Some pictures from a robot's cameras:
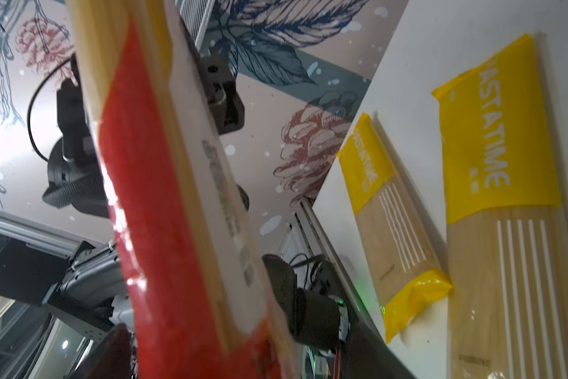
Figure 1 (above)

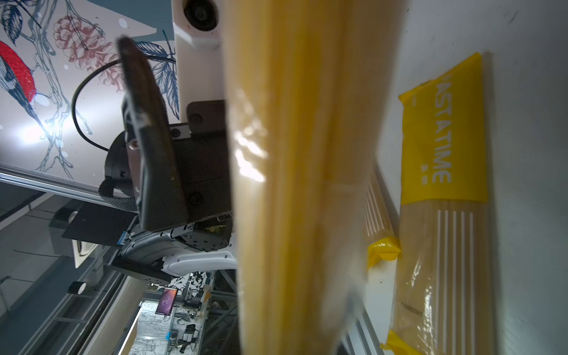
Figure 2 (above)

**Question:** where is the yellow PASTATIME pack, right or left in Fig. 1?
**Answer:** right

